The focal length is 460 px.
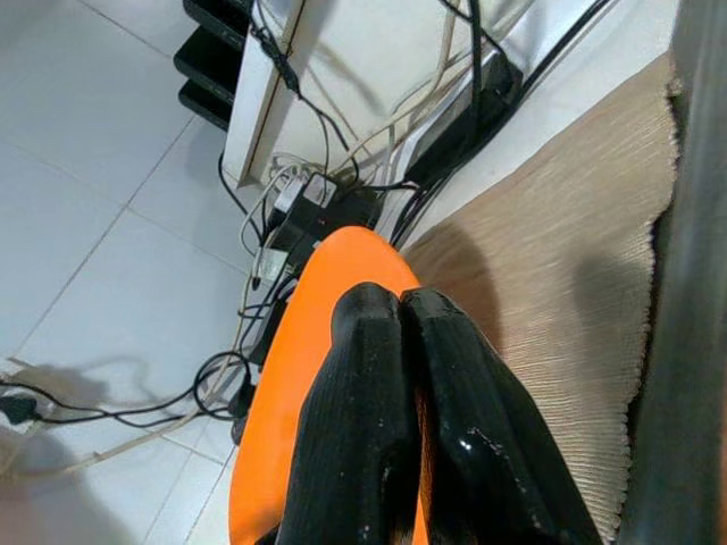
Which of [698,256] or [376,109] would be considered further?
[376,109]

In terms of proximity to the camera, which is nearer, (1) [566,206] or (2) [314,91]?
(1) [566,206]

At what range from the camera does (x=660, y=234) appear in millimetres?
154

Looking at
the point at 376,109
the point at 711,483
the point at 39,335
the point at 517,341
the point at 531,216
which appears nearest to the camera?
the point at 711,483

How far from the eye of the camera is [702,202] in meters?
0.150

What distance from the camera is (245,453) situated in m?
0.347

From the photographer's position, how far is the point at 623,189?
0.584 ft

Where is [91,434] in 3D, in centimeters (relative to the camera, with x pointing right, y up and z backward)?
(-40.1, -24.8, -65.2)

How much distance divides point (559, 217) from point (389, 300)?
15.1 centimetres

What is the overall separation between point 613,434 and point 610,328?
0.117ft

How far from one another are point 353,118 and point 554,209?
1.229ft

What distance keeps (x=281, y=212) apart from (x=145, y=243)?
0.877 ft

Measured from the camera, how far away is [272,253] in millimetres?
646

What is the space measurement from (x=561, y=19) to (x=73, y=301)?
0.726 m

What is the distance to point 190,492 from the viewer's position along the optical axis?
685mm

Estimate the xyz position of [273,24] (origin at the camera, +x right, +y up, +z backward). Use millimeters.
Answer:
(-89, 234, -435)

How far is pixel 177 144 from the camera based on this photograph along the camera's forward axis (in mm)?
785

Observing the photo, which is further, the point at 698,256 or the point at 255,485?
the point at 255,485

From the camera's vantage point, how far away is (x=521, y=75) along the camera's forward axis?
14.57 inches

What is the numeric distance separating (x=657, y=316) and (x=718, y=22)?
14.5 cm

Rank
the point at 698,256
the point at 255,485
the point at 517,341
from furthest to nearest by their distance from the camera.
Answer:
the point at 255,485 > the point at 517,341 > the point at 698,256

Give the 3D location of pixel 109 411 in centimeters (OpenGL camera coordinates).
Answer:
(-38.0, -21.8, -66.3)

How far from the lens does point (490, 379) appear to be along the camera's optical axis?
0.065m
